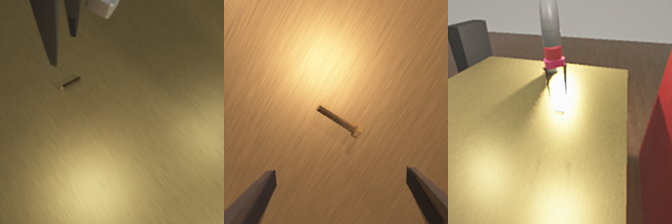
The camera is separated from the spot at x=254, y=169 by 7.8 inches.
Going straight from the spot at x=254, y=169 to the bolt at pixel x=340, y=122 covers 3.5 inches.
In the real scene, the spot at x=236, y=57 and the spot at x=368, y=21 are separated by 4.1 inches, point to point.
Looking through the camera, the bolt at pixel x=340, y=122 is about 7.3 inches away.
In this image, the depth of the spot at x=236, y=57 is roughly 6.7 inches.
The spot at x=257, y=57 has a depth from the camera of 6.8 inches.
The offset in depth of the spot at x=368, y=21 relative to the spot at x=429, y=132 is -1.2 inches.
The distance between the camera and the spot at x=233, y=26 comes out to 6.5 inches.
